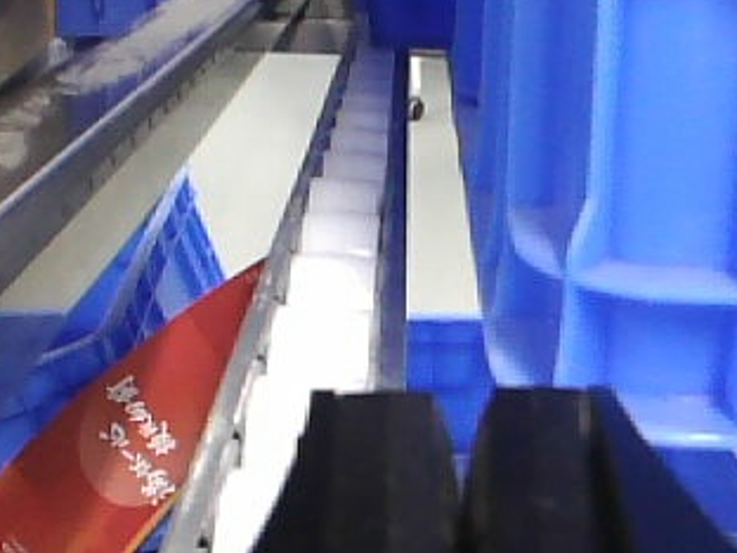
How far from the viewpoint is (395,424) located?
0.102m

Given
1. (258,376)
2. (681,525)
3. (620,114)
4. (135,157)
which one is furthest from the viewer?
(135,157)

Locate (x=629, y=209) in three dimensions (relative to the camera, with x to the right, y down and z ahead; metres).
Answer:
(0.048, -0.012, 0.212)

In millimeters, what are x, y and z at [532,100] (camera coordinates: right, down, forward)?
(33, -35, 232)

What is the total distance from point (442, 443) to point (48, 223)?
275mm

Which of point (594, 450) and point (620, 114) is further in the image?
point (620, 114)

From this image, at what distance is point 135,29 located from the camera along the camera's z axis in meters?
0.568

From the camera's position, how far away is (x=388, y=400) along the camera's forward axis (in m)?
0.106

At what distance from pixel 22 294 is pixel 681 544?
27.8 centimetres

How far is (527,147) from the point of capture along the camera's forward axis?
239 mm

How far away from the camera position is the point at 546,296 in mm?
223

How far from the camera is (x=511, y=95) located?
0.799 ft

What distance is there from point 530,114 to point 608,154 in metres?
0.031

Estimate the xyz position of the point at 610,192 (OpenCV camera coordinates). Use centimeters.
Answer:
(4.4, -1.5, 21.2)

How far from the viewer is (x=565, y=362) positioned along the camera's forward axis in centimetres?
22.2

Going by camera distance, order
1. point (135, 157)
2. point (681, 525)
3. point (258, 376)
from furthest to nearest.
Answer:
1. point (135, 157)
2. point (258, 376)
3. point (681, 525)

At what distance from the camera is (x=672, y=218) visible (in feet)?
0.688

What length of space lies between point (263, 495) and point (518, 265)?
2.61 inches

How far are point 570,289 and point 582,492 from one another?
12.2 cm

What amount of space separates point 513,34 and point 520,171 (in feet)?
0.095

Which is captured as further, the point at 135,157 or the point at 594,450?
the point at 135,157

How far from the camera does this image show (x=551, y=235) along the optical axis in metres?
0.222
